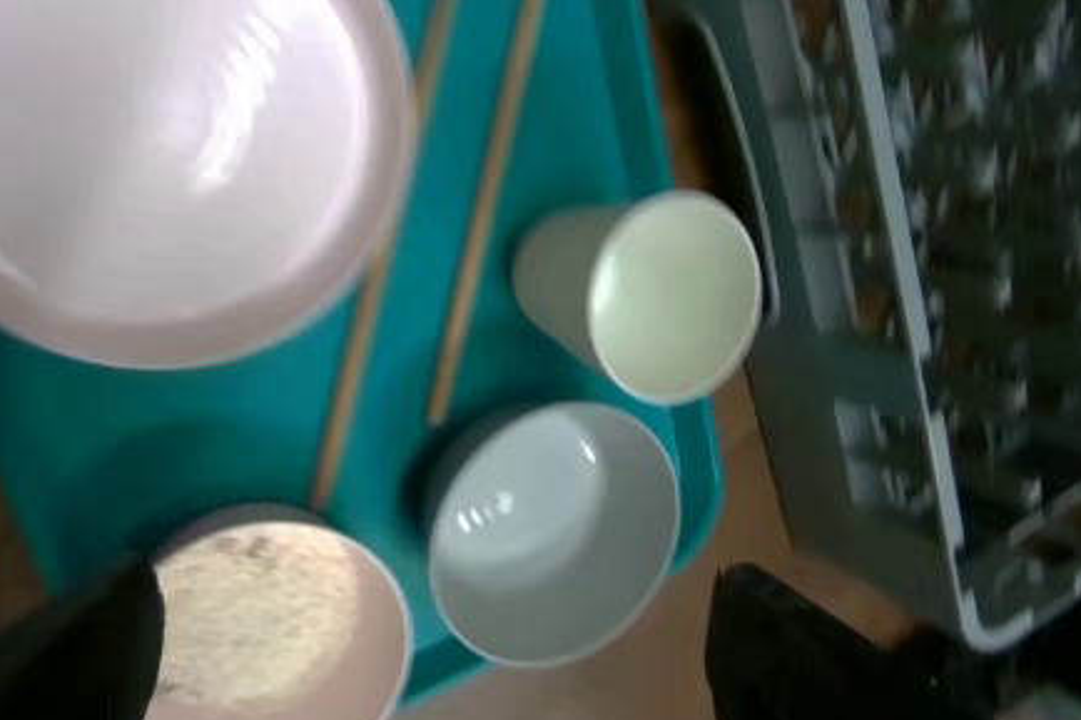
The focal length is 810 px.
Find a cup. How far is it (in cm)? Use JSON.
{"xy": [651, 295], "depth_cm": 30.4}
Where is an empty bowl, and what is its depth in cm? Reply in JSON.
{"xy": [559, 531], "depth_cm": 39.8}
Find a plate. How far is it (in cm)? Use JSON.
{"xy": [125, 95], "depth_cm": 29.9}
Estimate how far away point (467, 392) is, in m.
0.370
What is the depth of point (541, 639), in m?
0.370
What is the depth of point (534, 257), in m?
0.345
